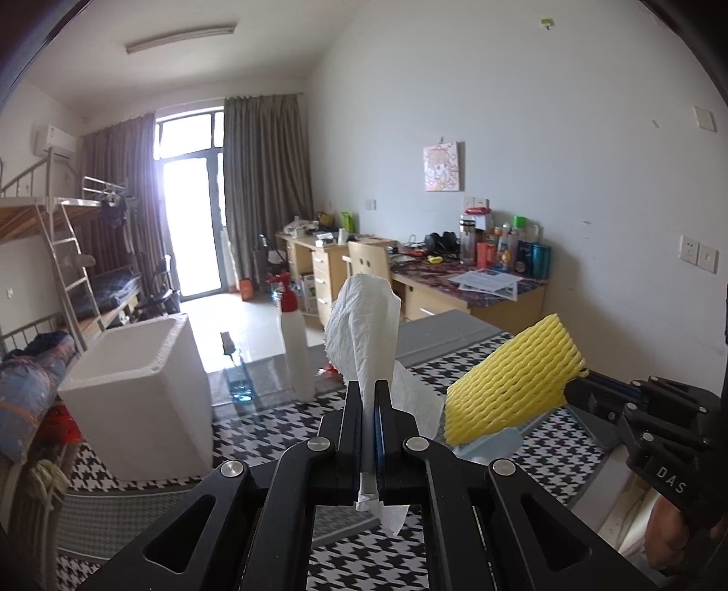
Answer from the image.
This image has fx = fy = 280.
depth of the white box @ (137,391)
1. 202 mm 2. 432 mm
1.
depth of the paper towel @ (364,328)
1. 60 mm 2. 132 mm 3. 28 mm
2.
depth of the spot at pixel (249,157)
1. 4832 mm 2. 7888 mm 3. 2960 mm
3.
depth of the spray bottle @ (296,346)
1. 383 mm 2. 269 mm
1.
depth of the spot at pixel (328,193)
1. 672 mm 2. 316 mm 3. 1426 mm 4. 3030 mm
4.
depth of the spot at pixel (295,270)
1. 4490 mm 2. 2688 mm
2.
